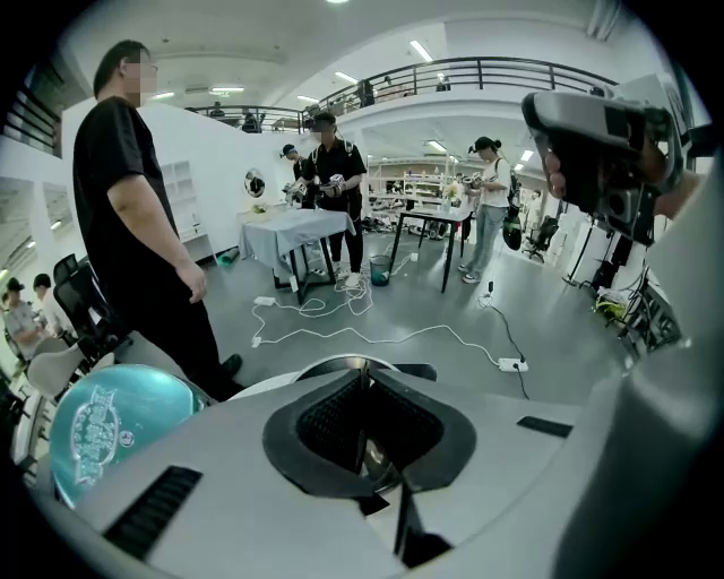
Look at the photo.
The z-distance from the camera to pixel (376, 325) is 148 centimeters.
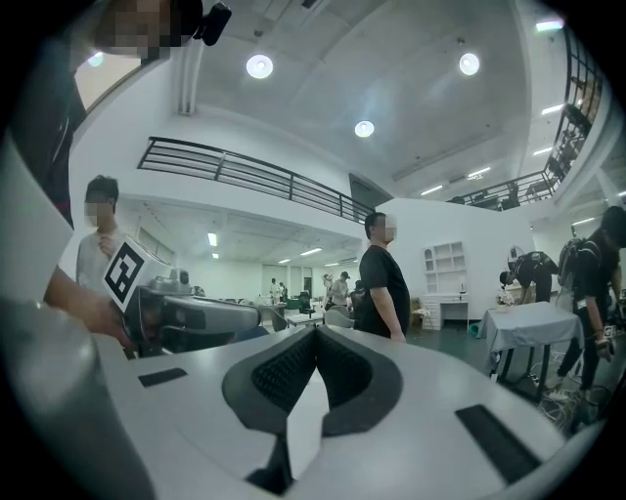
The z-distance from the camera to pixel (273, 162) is 356 centimeters.
